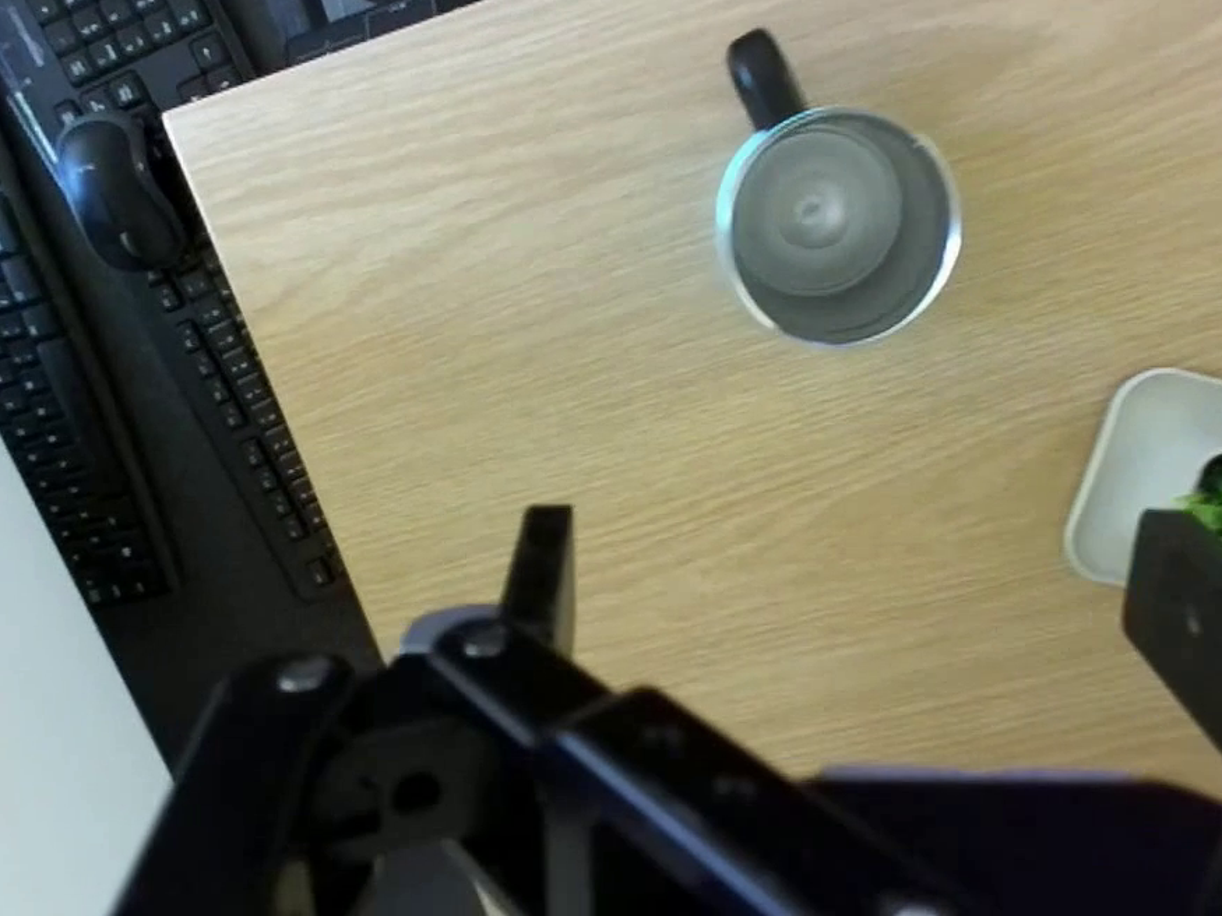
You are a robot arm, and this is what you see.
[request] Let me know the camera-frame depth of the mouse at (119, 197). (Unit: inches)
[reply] 24.2 inches
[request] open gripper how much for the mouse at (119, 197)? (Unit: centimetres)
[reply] 5.2 centimetres
